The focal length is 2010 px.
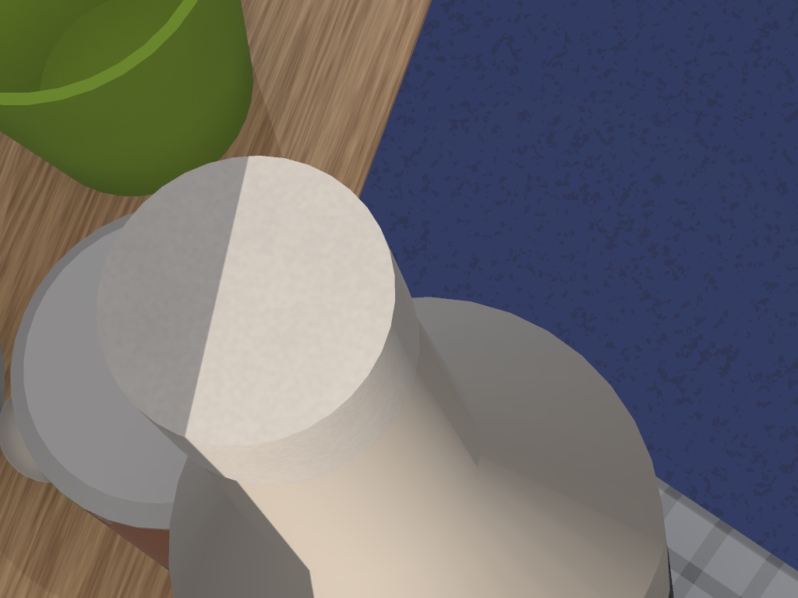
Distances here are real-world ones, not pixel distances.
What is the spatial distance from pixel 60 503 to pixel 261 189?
324 millimetres

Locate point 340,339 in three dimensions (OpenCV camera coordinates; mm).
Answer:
(-6, 4, 194)

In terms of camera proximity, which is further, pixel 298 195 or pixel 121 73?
pixel 121 73

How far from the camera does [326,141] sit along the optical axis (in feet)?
1.741

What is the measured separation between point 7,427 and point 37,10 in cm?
11.6

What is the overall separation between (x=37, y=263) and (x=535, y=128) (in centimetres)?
75.8

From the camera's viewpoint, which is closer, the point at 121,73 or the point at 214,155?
the point at 121,73

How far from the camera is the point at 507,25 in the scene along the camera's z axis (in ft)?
4.222

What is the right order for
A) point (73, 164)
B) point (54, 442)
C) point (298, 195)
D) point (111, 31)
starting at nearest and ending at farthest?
1. point (298, 195)
2. point (54, 442)
3. point (73, 164)
4. point (111, 31)

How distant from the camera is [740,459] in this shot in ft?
3.860

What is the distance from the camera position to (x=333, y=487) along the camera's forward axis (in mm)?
215

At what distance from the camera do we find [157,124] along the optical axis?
1.585ft

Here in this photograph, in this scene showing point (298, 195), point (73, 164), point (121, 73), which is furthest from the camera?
point (73, 164)

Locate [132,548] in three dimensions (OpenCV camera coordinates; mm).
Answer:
(-67, 63, 504)

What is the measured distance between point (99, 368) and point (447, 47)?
921mm

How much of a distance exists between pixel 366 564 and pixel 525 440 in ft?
0.107

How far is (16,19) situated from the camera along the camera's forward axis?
529 millimetres

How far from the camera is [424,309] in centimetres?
29.8

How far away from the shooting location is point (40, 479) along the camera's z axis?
497 mm

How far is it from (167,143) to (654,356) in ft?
2.428

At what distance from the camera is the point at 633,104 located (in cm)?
125.7

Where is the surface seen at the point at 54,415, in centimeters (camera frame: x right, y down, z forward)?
(-6.6, 2.2, 38.7)

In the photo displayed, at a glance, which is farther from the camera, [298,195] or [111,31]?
[111,31]
